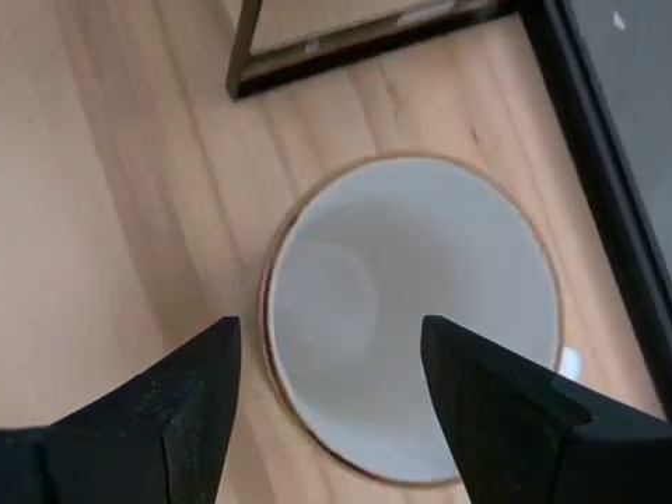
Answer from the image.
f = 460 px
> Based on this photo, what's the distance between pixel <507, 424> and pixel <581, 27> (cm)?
~32.3 cm
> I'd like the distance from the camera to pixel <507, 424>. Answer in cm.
Looks like 7.4 cm.
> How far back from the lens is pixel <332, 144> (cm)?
It's roughly 25.7 cm from the lens.
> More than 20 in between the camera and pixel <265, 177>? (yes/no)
no
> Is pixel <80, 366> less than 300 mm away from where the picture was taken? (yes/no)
yes
